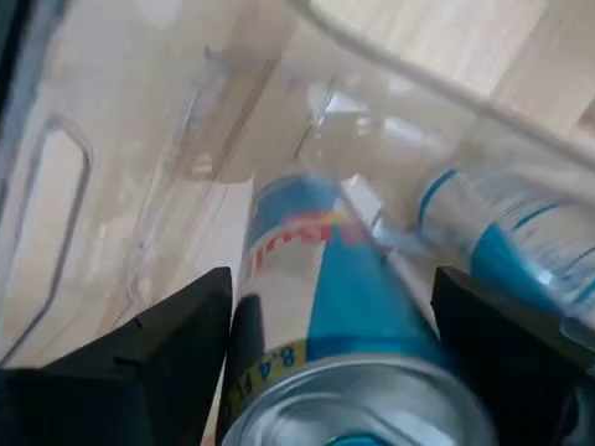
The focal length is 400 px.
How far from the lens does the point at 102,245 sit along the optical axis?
0.658 feet

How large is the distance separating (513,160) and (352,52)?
9.6cm

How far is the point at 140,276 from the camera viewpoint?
0.681ft

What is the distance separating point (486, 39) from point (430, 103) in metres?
0.036

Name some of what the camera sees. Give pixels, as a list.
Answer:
- silver-and-blue can (337, 335)

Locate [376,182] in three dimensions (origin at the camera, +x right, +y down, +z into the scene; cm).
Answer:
(3.8, -2.0, 20.0)

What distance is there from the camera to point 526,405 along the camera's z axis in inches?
2.92

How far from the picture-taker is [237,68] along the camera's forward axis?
0.179 metres

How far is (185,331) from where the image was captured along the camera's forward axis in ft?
0.240

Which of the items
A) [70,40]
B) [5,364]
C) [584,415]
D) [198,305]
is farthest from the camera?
[5,364]

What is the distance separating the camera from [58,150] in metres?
0.184

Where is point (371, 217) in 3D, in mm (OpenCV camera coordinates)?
(37, -3, 205)

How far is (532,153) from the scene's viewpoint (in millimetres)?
201

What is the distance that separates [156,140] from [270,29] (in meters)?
0.071

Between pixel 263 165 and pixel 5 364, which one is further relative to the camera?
pixel 5 364

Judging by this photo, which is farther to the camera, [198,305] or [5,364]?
[5,364]

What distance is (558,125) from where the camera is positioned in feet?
0.646

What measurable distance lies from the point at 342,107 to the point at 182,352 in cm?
14.5
